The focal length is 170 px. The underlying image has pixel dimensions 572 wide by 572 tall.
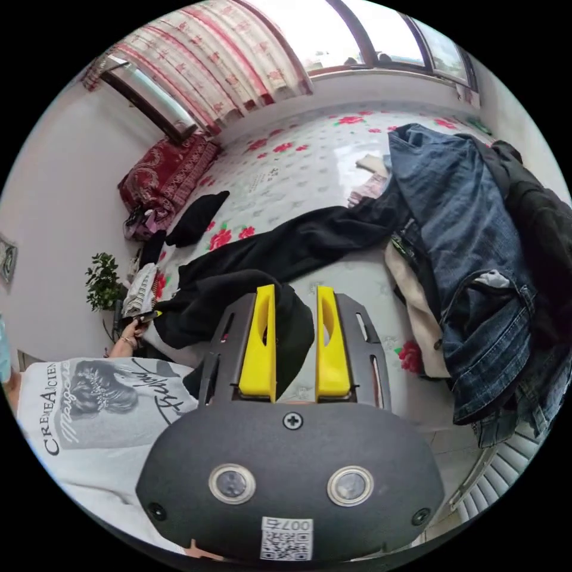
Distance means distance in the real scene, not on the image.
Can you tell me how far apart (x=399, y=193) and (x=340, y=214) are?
184 mm

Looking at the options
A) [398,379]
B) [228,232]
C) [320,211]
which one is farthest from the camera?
[228,232]

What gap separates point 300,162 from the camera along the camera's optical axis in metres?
0.729

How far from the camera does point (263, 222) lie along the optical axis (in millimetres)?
653

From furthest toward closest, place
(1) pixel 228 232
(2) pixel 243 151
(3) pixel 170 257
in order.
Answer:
(2) pixel 243 151, (3) pixel 170 257, (1) pixel 228 232

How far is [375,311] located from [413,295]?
105 mm

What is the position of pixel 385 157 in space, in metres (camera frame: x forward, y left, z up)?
(0.484, -0.415, 0.548)

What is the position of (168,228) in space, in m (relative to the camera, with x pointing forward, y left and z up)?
(1.134, 0.950, 0.514)

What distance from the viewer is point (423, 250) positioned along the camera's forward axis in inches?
10.31

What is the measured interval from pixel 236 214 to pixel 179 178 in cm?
97.7

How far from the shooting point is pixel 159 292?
2.738ft

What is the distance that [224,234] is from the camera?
739 mm

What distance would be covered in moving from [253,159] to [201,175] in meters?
0.678

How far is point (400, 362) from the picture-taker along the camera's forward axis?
1.038ft

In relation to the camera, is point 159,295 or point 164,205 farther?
point 164,205

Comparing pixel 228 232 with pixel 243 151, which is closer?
pixel 228 232

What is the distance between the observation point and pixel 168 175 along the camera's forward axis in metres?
1.020

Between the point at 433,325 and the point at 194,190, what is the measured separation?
5.650 ft

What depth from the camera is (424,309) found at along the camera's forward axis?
0.841ft

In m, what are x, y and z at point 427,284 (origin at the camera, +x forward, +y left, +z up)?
(0.247, -0.268, 0.012)

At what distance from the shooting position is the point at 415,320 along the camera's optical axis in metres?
0.281

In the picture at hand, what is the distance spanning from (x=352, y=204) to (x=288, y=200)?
0.271 m

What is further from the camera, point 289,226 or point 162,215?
point 162,215
